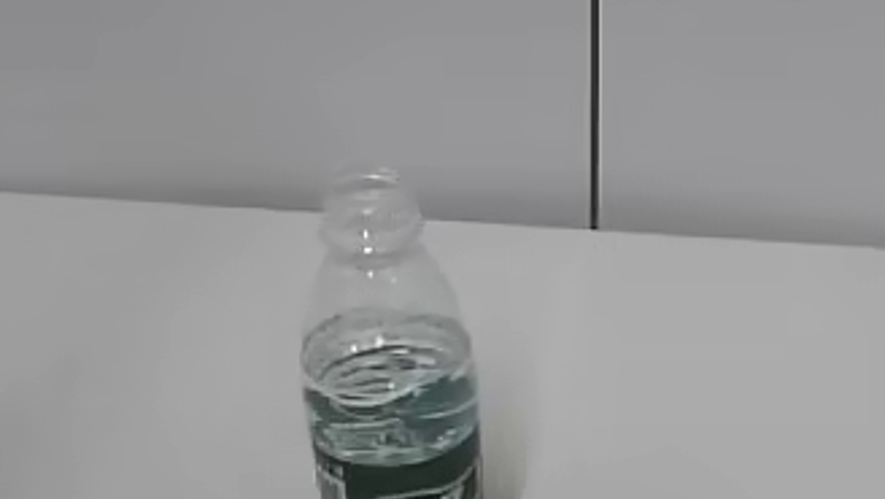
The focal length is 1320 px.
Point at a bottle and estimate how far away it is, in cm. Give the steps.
Position in the image: (395, 411)
Edge pixels: (303, 408), (475, 389)
Apparent span = √((475 − 303)² + (408 − 389)²) = 173 px
Real span ≈ 5.9 cm
Distance = focal length × real span ÷ apparent span = 1320 × 5.9 ÷ 173 = 45.0 cm
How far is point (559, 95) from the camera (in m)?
0.728
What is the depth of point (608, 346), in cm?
65.9
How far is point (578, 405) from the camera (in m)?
0.616
